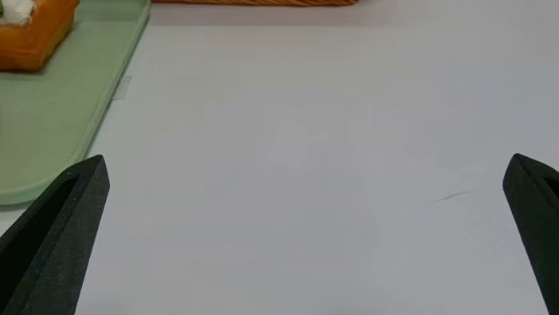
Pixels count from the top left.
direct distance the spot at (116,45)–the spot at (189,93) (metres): 0.09
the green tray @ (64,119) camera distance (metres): 0.32
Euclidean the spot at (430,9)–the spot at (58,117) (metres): 0.32
